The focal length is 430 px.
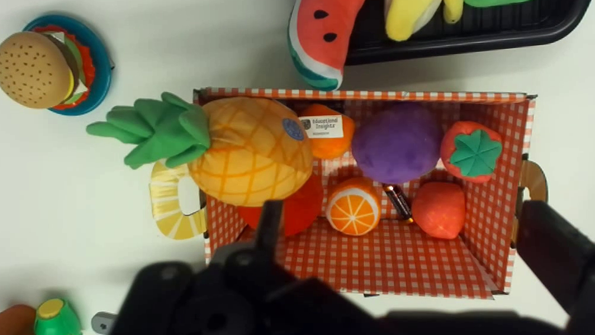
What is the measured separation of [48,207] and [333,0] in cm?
40.1

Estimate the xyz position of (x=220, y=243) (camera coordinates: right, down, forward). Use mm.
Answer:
(-72, 71, 411)

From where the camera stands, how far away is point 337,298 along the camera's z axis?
92 mm

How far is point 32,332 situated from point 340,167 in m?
0.421

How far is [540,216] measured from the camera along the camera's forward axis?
0.138m

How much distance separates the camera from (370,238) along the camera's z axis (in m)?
0.442

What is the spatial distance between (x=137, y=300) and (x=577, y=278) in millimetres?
116

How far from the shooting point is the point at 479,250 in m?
0.412

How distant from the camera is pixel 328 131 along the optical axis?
0.385 meters

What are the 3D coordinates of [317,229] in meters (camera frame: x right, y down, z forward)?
(0.021, 0.064, 0.456)

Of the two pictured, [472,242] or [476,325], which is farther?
[472,242]

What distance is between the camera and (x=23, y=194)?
510 millimetres

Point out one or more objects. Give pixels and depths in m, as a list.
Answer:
- box handle (177,201): 0.369 m
- pineapple (254,152): 0.304 m

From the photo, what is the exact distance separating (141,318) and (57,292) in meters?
0.542

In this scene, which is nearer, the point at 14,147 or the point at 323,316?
the point at 323,316

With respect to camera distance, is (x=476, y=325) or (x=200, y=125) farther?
(x=200, y=125)

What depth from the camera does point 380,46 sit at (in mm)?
387

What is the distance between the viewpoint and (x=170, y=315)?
96 mm
